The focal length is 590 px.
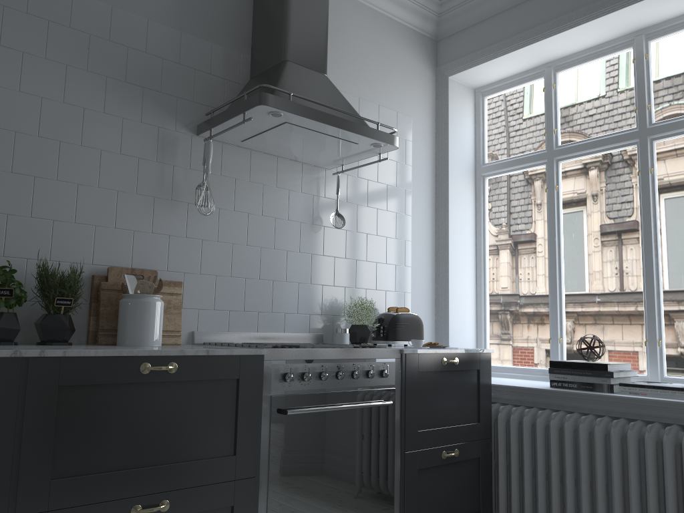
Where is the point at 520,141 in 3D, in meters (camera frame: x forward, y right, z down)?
(3.99, 1.20, -0.78)

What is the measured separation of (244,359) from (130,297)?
1.79 feet

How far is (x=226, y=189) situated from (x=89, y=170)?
2.17ft

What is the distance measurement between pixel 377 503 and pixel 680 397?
146 cm

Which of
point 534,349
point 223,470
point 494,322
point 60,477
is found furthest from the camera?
point 494,322

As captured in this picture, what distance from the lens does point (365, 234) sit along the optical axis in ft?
11.7

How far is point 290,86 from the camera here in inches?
108

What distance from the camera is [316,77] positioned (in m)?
2.96

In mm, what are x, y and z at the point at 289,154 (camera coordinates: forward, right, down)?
(3133, -277, -539)

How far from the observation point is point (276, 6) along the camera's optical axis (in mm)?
2975

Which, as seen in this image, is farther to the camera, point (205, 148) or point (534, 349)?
point (534, 349)

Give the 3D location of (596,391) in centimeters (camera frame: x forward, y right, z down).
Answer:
(300, 129, 68)

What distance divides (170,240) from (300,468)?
46.3 inches

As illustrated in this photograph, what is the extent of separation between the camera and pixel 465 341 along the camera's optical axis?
13.0 ft

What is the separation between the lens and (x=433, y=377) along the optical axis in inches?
116

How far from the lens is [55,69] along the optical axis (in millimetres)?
2470

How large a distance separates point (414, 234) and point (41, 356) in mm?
2529

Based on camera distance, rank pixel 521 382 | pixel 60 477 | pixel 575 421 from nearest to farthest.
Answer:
pixel 60 477 → pixel 575 421 → pixel 521 382

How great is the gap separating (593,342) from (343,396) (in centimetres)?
146

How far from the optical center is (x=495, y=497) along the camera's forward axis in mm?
3273

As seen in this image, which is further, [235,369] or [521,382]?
[521,382]

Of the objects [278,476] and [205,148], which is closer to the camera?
[278,476]

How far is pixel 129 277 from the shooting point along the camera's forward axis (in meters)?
2.48
